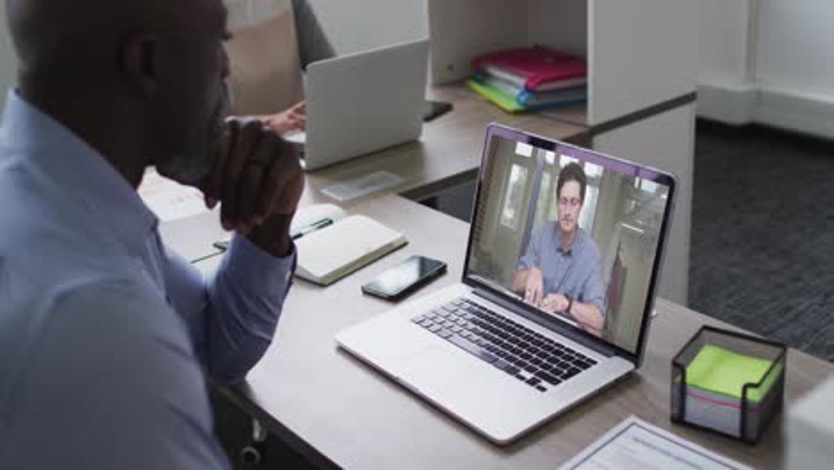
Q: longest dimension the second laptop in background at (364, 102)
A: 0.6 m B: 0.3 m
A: B
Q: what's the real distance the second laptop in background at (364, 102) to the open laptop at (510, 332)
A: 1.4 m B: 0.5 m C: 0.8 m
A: C
